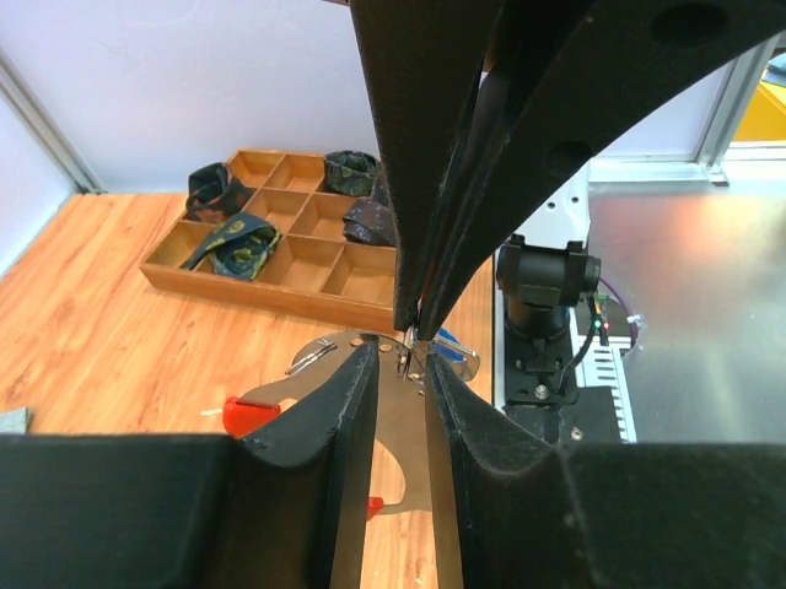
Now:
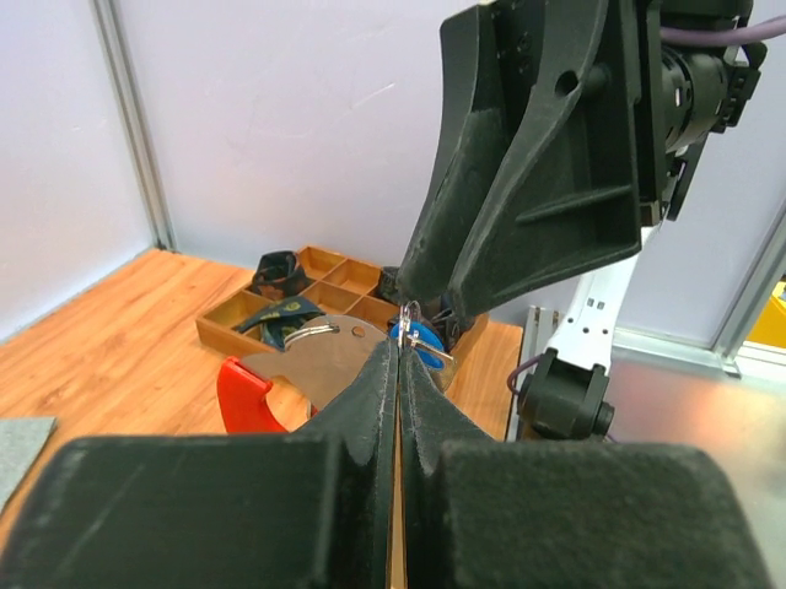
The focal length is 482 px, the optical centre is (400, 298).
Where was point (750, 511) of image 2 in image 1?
[747, 325]
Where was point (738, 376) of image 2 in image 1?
[726, 184]
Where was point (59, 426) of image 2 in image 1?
[35, 414]
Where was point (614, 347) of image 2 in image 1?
[592, 184]
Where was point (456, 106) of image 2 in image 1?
moved
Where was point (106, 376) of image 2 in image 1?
[66, 349]
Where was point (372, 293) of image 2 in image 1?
[321, 188]
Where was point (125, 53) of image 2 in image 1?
out of view
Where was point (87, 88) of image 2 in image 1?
out of view
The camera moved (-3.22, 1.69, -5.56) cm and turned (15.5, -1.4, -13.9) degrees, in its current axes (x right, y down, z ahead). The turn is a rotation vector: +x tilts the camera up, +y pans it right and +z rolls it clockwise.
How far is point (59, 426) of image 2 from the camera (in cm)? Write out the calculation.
In image 1: (35, 414)
Lens distortion: small
Without the rotation = (35, 414) rotated by (-15.5, 1.4, 13.9) degrees = (-10, 459)
Parallax in x = -10 - 59 = -69 px
Pixels from centre = -10 - 400 = -410 px
Depth = (focal length * move right - pixels from centre * move ahead) / parallax = (482 * (-3.22) - (-410) * (-5.56)) / (-69) = (-1552.04 - 2279.6) / (-69) = -3831.64 / (-69) = 55.5 cm
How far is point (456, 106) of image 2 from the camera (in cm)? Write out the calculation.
In image 1: it moved, so can't triangulate
Estimated depth ~ 18.3 cm
